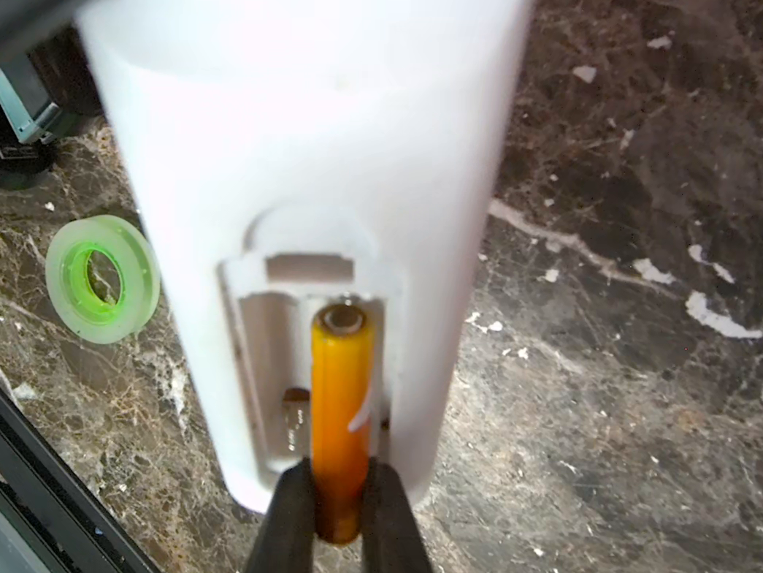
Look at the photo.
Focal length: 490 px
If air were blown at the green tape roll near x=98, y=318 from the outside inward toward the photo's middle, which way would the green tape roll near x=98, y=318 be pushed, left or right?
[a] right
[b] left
a

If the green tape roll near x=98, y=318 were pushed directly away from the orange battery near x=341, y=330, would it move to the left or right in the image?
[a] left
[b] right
a

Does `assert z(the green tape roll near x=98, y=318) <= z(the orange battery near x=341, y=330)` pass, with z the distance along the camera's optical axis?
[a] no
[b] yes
a

